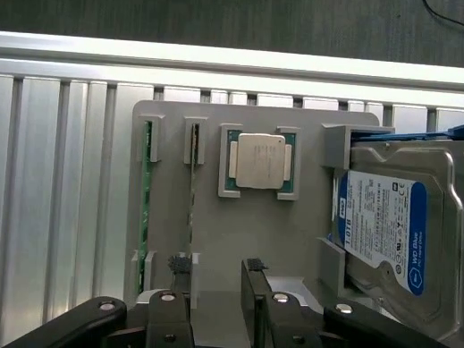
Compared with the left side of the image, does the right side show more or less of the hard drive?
More
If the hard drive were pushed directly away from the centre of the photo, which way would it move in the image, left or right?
Right
